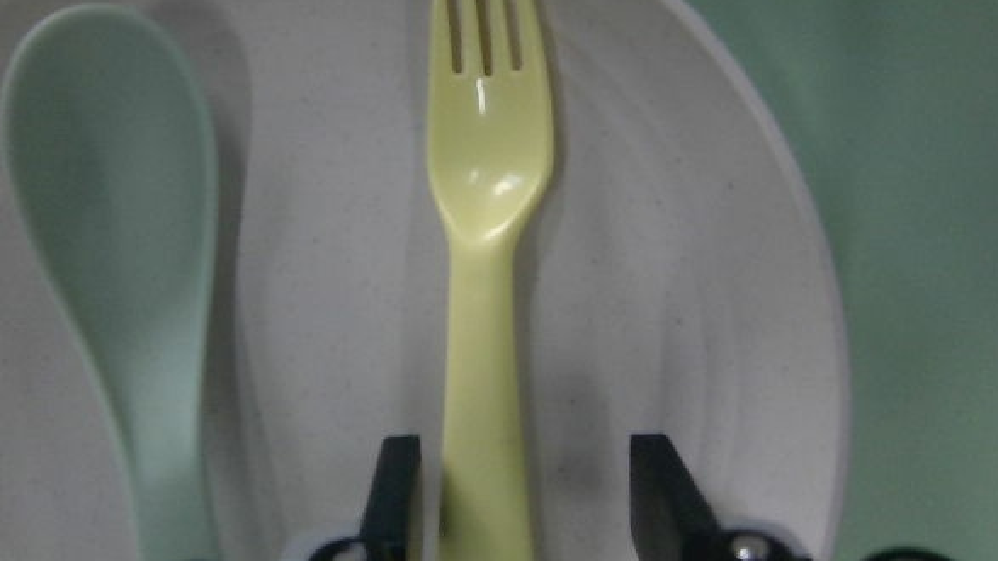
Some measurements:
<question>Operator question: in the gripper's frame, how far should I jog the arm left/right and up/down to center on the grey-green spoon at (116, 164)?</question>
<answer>To line the gripper up with the grey-green spoon at (116, 164) in its own frame, it should move 8.4 centimeters to the left and 6.4 centimeters up.</answer>
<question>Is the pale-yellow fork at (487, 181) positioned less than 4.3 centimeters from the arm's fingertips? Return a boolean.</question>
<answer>False</answer>
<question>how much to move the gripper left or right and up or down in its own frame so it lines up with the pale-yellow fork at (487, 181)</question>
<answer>It's 0.8 centimeters to the left and 6.1 centimeters up in the gripper's frame.</answer>
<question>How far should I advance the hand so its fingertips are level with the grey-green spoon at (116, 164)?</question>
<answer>Around 0.8 centimeters to go.</answer>
